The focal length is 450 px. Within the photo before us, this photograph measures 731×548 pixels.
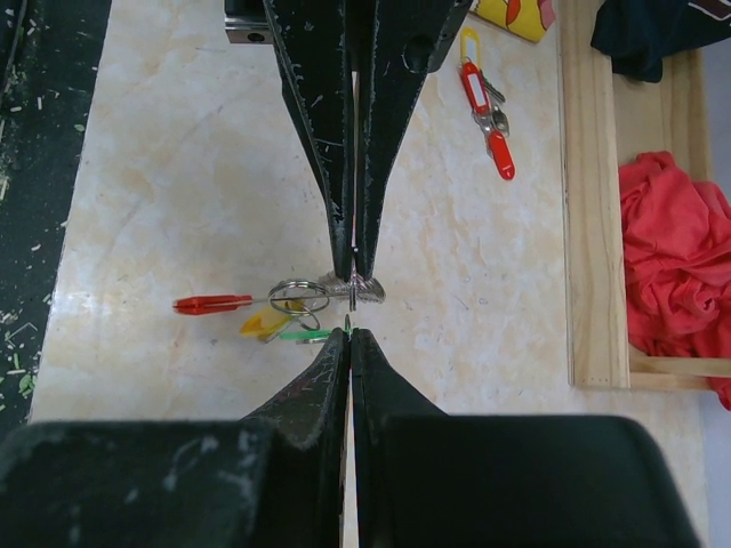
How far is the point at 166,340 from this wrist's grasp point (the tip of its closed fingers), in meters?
0.16

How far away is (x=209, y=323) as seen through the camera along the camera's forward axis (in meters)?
0.27

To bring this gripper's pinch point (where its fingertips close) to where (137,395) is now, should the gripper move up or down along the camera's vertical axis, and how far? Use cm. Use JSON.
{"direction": "down", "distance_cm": 4.5}

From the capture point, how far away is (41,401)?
0.22m

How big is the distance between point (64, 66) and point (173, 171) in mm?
85

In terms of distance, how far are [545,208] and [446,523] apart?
469 mm

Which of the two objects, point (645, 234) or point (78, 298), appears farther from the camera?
point (645, 234)

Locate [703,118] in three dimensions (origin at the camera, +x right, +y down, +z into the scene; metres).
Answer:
(0.439, -0.207, 0.575)

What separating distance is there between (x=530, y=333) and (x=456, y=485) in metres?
0.42

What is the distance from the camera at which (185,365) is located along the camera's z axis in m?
0.26

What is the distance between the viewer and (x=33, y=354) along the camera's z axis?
23.6 centimetres

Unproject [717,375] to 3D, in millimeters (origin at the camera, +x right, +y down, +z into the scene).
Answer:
(328, 91, 412)

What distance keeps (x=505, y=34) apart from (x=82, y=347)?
1.539 ft

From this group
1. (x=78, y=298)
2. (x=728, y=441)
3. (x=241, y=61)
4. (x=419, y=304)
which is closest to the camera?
(x=78, y=298)

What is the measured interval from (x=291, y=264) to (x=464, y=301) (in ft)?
0.51

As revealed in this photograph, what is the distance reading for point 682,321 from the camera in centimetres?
44.4

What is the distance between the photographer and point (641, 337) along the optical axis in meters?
0.49

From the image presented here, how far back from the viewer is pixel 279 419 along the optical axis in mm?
76

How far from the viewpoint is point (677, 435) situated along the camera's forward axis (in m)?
0.53

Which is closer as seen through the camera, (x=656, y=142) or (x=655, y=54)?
(x=655, y=54)

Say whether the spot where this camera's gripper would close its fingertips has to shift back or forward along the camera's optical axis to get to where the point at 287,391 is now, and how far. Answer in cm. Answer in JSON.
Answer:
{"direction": "back", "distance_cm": 5.6}

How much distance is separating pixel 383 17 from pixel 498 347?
336 mm

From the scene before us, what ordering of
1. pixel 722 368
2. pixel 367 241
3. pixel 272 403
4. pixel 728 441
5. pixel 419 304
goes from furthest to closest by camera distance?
pixel 728 441
pixel 722 368
pixel 419 304
pixel 367 241
pixel 272 403

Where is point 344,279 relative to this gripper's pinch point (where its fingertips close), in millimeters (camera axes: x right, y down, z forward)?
(-4, -20, 8)

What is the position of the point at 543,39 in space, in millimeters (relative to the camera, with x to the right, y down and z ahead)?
(197, -265, 492)

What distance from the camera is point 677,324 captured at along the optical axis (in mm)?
444

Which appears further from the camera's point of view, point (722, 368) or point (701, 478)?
point (701, 478)
